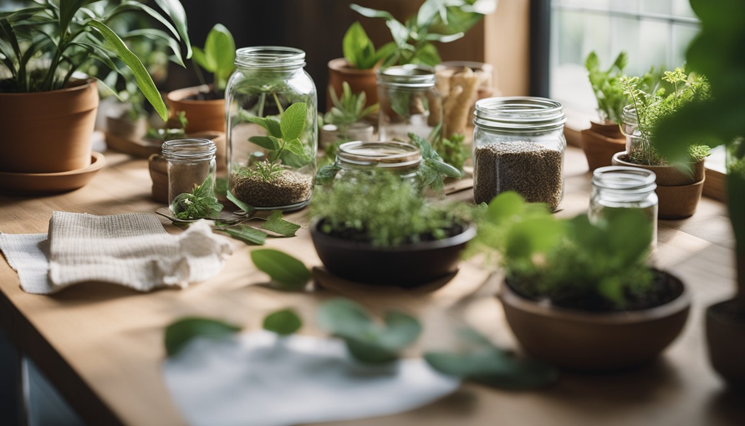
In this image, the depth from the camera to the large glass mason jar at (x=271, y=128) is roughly 1.43 metres.
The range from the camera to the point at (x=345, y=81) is 1.84 metres.
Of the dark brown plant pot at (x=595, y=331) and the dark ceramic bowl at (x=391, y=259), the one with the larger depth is the dark ceramic bowl.
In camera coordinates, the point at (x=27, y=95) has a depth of 1.49 metres.
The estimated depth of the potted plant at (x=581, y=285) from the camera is 1.02 metres.
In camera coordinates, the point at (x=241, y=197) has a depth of 1.47 metres.
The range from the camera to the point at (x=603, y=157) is 1.58 metres.
